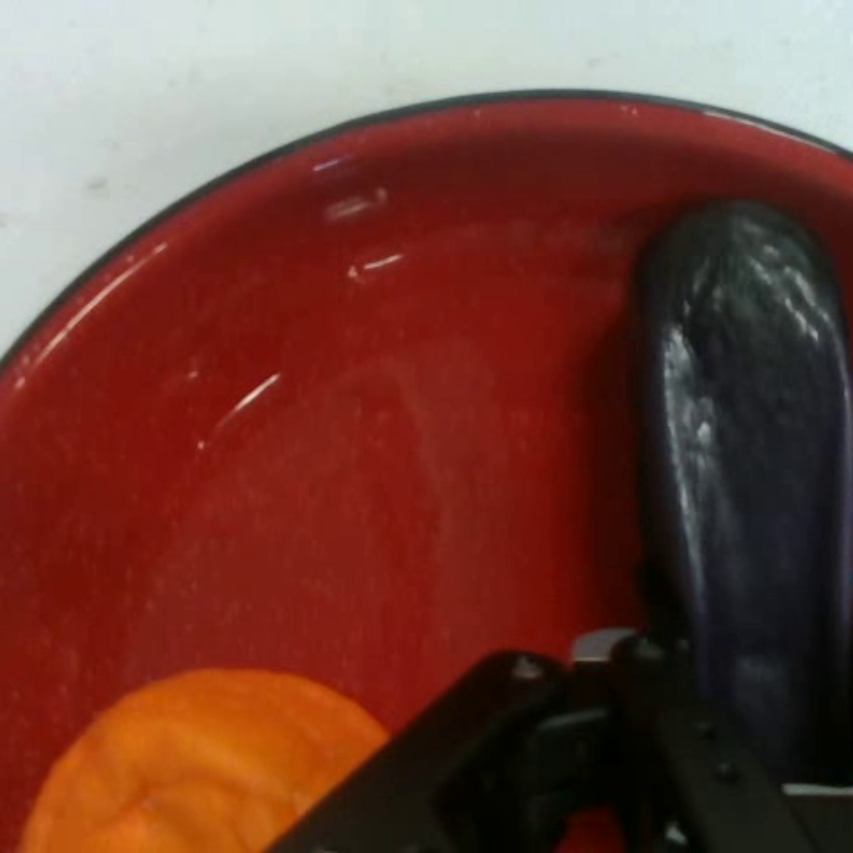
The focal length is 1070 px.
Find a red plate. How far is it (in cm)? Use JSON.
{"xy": [318, 430], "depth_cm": 22.9}
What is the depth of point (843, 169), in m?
0.203
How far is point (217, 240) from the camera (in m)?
0.208
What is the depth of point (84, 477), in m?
0.215
